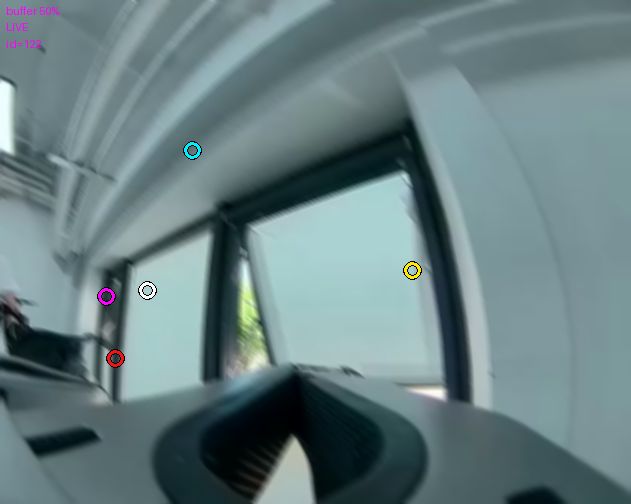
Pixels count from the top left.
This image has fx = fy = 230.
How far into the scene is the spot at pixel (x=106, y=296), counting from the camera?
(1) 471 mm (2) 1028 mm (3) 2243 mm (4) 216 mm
(3)
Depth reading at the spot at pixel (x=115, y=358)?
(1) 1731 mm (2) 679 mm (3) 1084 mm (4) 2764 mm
(1)
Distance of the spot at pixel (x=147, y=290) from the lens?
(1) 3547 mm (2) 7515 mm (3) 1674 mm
(3)
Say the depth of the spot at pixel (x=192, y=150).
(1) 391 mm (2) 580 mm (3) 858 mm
(3)
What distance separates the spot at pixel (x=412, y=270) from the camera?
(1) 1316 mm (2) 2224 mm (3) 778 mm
(3)
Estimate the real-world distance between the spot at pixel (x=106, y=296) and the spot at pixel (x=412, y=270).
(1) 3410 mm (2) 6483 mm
(1)
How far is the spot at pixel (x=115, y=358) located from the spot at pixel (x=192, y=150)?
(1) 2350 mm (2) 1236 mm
(1)
